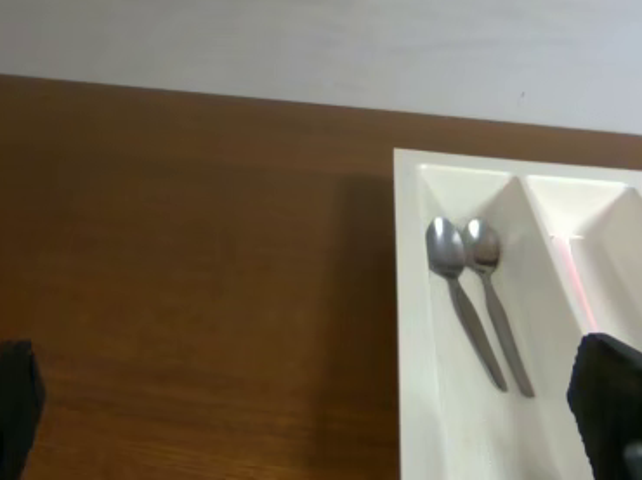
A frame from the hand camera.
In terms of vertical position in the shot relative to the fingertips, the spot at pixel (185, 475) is further down.
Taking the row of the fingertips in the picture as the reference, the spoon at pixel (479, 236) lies above it.
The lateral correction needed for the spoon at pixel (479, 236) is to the right.
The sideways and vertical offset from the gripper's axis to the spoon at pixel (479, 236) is 0.121 m right and 0.148 m down.
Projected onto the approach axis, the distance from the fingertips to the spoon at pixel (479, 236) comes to 0.270 m.
